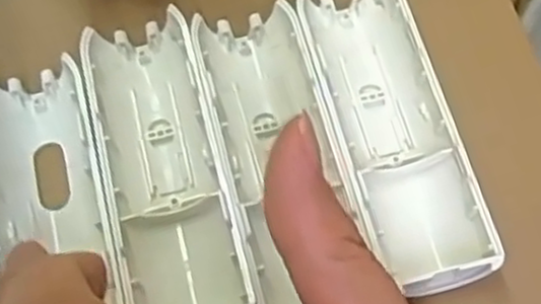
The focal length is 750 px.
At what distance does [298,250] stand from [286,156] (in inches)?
0.76

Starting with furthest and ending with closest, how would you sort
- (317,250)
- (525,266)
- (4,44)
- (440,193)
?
1. (525,266)
2. (4,44)
3. (440,193)
4. (317,250)

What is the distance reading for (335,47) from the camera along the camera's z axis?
23.6 centimetres

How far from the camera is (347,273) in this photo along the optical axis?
0.488 feet

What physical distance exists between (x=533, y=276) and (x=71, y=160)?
0.164 metres

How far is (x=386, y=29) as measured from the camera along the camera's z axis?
235 millimetres

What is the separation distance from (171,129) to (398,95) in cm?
7.0

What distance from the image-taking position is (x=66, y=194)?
0.219m

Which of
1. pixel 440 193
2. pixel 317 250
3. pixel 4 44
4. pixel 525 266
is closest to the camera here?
pixel 317 250

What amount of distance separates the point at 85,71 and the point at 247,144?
0.171 feet

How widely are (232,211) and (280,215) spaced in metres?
0.051

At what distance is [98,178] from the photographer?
0.204m

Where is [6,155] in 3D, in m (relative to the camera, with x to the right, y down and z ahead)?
(-0.079, 0.001, 0.223)

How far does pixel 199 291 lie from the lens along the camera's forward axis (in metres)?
0.207

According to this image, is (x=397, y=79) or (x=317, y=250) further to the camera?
(x=397, y=79)

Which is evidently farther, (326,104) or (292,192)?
(326,104)

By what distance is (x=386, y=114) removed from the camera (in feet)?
0.744

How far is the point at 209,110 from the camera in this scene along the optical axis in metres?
0.211

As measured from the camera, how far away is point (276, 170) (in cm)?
15.3

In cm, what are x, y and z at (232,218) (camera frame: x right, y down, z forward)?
(-1.0, 1.8, 19.8)

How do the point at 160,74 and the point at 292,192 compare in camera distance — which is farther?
the point at 160,74

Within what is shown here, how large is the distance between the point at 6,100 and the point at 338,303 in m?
0.131

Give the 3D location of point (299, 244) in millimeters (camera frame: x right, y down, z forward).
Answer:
(6, 18, 148)
